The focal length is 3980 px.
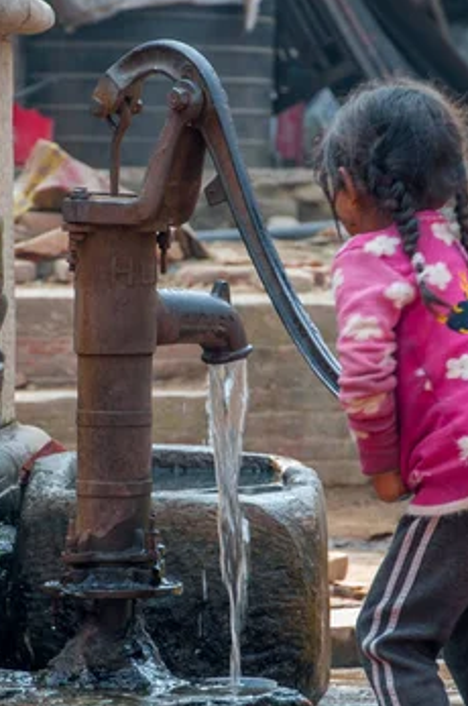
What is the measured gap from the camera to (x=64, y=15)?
3046 centimetres

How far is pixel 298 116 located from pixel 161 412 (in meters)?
14.4

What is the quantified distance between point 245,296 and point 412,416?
13.9 meters

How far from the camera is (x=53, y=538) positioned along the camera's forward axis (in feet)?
31.3

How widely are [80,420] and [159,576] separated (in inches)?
15.2

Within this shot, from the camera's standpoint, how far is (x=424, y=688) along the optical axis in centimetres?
733

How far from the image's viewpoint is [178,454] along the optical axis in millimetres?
11146

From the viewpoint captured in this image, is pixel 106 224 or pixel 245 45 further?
pixel 245 45

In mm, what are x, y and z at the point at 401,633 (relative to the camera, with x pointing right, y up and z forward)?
(309, -516, 7323)

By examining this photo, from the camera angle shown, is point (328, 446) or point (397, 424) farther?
point (328, 446)

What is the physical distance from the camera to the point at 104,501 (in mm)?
8364

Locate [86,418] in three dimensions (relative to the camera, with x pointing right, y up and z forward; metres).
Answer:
(-0.31, -0.14, 8.38)

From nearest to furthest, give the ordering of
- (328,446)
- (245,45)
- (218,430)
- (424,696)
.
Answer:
(424,696) < (218,430) < (328,446) < (245,45)

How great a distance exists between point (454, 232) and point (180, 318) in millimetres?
1233

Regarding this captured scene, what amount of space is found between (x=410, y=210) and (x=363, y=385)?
40 cm

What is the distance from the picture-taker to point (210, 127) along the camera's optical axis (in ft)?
27.1

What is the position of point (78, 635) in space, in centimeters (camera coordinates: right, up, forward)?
(-33, -60, 844)

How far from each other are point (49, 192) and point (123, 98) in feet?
51.3

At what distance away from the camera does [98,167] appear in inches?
1254

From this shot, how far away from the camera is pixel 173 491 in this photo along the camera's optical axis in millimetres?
10318

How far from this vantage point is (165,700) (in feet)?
26.0

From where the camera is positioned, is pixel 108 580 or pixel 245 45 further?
pixel 245 45

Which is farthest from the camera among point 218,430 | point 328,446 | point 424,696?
point 328,446
